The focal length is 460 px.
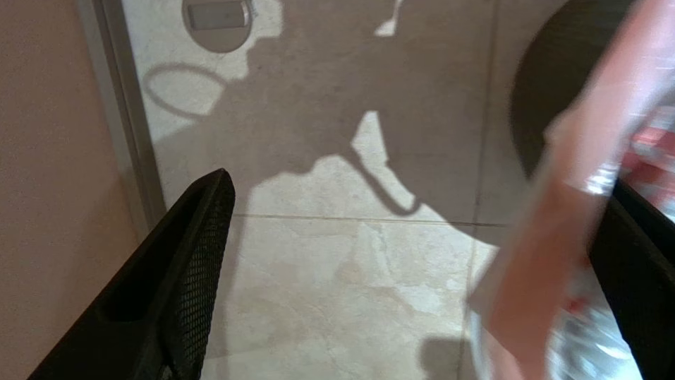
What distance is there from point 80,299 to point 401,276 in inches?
11.59

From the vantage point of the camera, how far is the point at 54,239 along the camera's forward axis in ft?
1.13

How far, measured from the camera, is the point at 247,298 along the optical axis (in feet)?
1.71

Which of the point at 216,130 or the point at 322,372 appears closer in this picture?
the point at 216,130

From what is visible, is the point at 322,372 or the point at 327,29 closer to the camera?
the point at 327,29

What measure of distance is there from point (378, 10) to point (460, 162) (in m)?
0.16

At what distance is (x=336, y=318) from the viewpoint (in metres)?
0.52

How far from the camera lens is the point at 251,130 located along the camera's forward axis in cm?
45.2

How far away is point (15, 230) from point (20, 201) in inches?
0.77

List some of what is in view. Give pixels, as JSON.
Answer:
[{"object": "full trash bag", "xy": [583, 174]}]

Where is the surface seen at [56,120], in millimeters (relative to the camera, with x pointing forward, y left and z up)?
(350, 207, 51)

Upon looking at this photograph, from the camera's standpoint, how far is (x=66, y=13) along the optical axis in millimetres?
362

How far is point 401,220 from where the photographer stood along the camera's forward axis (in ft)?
1.51

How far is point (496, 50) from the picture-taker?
40.2cm

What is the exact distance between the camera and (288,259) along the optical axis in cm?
49.8

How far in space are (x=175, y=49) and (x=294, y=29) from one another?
0.11m

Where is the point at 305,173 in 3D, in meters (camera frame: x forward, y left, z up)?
(0.456, 0.032, 0.016)

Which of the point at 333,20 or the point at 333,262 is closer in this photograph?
the point at 333,20
